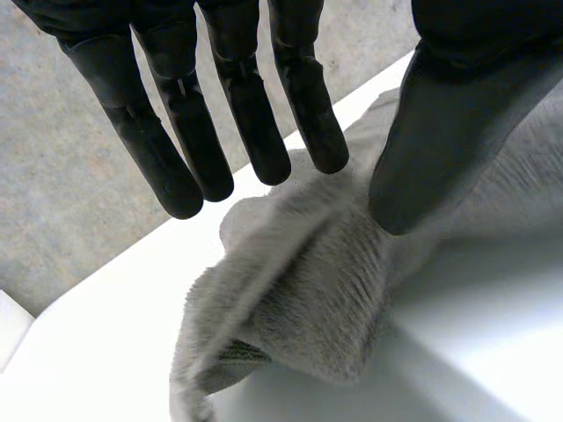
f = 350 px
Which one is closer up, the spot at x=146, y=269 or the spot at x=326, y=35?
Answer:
spot at x=146, y=269
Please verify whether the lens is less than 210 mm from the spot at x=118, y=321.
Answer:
no
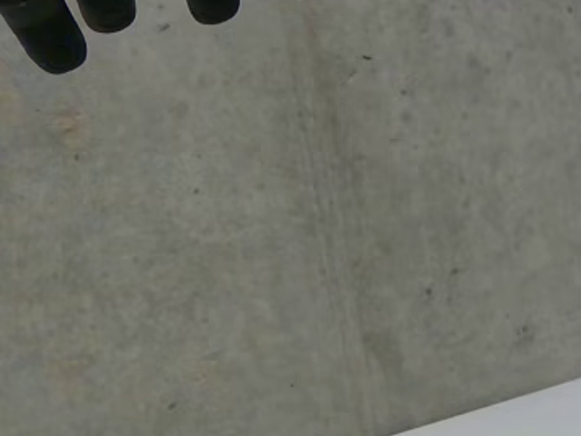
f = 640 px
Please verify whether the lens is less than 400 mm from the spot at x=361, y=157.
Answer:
no
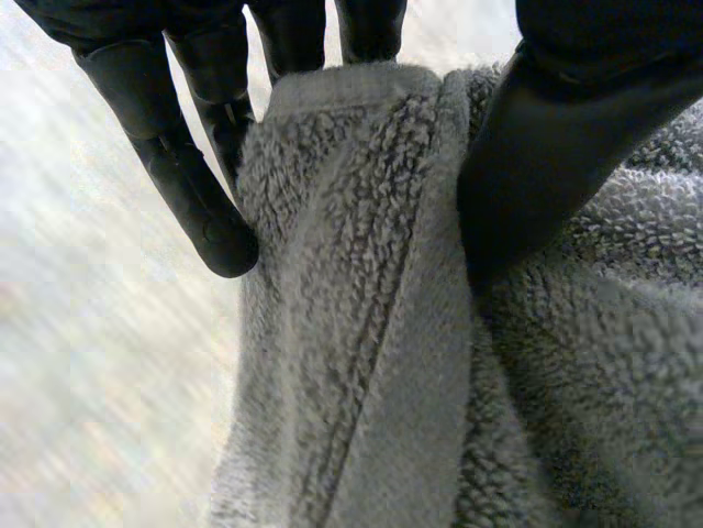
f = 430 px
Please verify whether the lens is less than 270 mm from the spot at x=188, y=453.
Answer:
no
